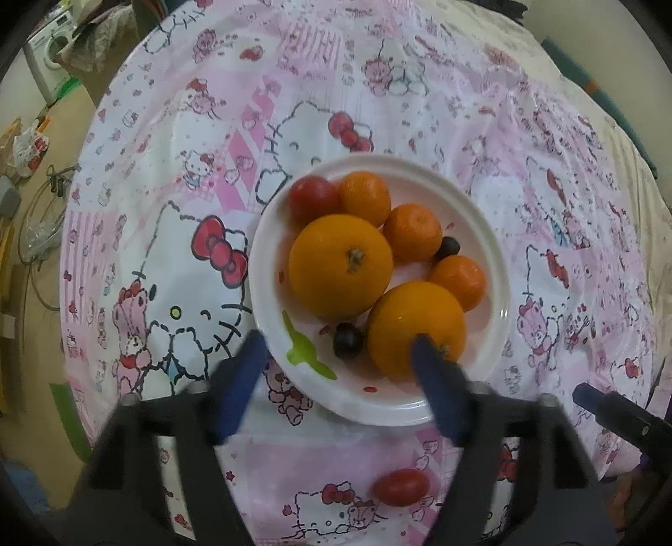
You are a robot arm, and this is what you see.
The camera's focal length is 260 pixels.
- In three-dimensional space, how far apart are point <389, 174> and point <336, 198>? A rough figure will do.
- about 6cm
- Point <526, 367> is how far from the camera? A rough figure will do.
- about 17cm
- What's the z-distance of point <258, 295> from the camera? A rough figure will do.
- about 14cm
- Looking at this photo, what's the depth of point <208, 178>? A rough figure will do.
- about 16cm
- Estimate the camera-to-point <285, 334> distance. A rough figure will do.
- about 14cm
